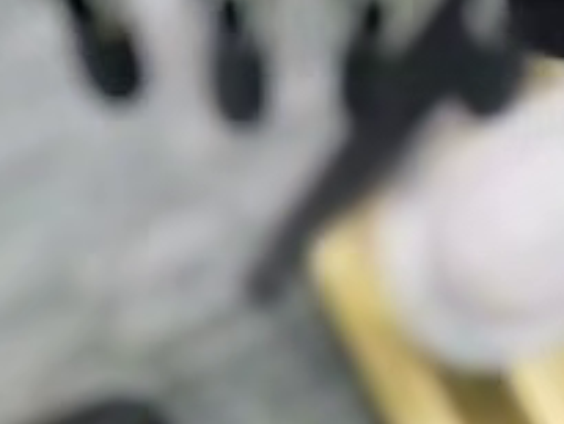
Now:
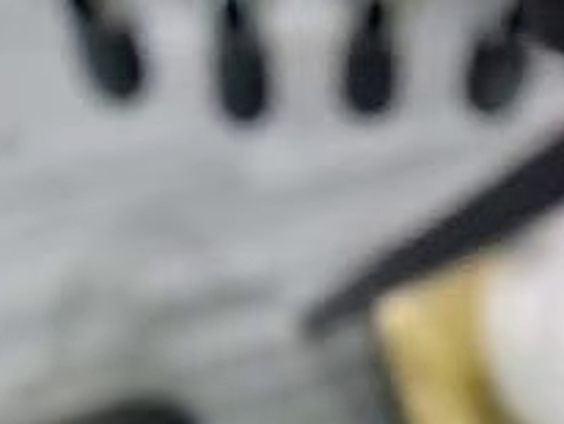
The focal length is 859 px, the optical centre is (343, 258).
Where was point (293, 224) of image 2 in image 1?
[222, 195]
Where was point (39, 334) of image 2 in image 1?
out of view
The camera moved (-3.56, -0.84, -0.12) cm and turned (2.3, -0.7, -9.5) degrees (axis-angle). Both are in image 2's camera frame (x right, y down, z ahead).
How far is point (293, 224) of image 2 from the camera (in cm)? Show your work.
Same point in image 1: (222, 195)
Lens distortion: small
Without the rotation = (222, 195) rotated by (-2.3, 0.7, 9.5) degrees = (242, 211)
Shift in x = 242 - 293 = -51 px
Pixels from centre = 242 - 343 = -101 px
Depth = (focal length · move right - pixels from centre · move ahead) / shift = (859 · (-3.56) - (-101) · (-0.12)) / (-51) = (-3058.04 - 12.12) / (-51) = -3070.16 / (-51) = 60.2 cm
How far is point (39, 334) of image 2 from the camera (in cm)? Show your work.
Same point in image 1: out of view, so can't triangulate
Depth by eye ≈ 54.9 cm
